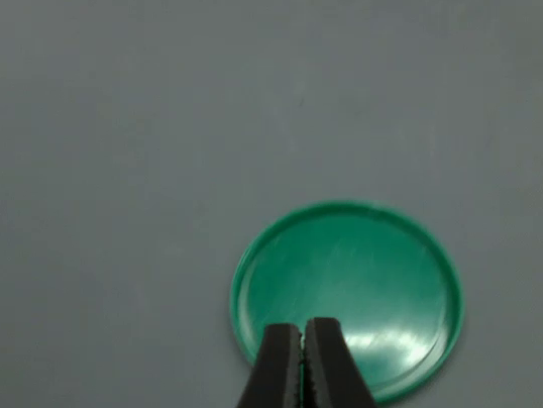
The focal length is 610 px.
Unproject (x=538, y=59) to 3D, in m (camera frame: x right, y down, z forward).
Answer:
(0.130, -0.070, 0.300)

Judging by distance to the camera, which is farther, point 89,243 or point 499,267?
point 89,243

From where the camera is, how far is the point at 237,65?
1.089ft

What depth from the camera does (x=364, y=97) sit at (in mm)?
303

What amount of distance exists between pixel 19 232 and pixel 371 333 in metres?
0.169

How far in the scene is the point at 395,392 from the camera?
0.692ft

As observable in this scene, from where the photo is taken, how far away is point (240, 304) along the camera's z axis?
9.52 inches

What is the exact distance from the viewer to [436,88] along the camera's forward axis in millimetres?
299

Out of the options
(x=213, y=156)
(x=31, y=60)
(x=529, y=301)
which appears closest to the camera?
(x=529, y=301)

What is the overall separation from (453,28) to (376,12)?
0.142ft

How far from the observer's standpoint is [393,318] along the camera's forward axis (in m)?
0.228

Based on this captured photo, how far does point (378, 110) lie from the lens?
296mm

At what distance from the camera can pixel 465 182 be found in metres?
0.264

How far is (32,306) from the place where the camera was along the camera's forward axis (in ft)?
0.861

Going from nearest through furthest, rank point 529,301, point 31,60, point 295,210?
point 529,301, point 295,210, point 31,60

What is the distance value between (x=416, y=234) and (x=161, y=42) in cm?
19.2

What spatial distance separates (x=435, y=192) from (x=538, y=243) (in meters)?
0.045

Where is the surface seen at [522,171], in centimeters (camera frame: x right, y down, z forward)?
(10.7, -1.4, 26.3)

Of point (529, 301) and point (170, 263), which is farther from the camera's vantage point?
point (170, 263)

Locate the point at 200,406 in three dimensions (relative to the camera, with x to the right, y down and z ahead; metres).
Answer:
(-0.026, 0.074, 0.225)

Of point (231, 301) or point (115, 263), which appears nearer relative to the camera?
point (231, 301)

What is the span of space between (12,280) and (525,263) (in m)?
0.214

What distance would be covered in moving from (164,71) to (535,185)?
198mm
